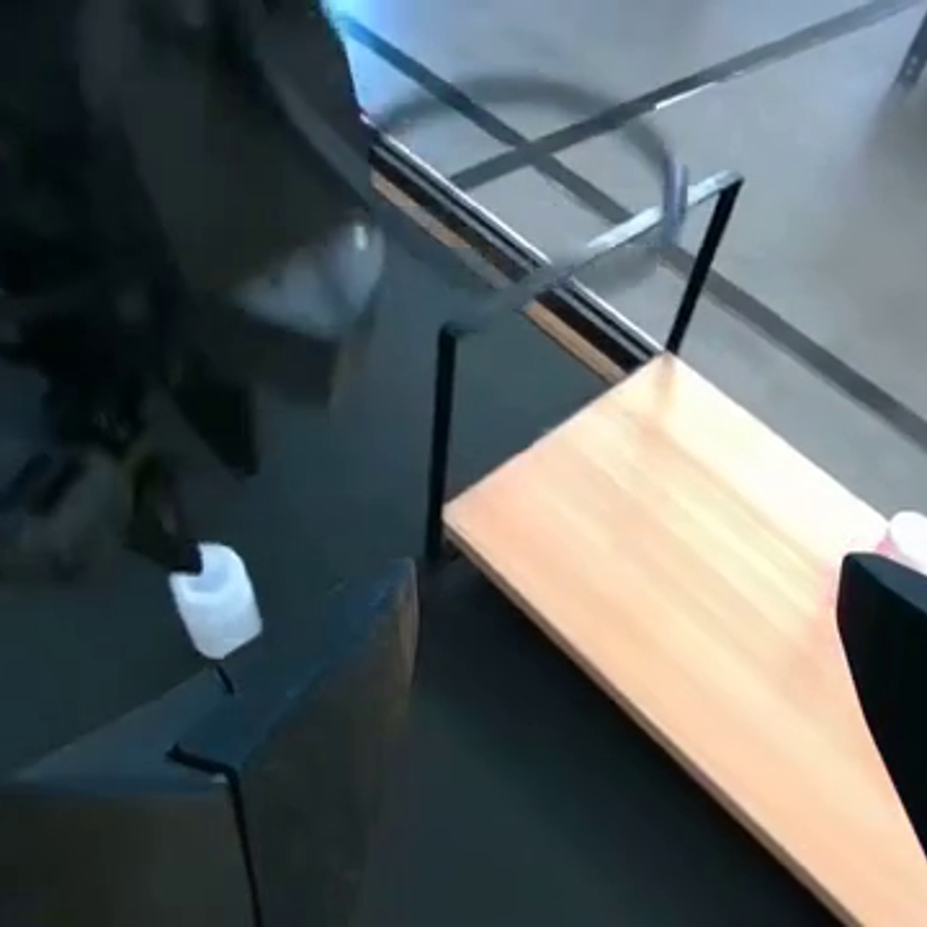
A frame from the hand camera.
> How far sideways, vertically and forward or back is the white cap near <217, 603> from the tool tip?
To bring the fingertips to the white cap near <217, 603>, the gripper must move 17.2 centimetres to the left, 14.1 centimetres down and 23.8 centimetres forward.
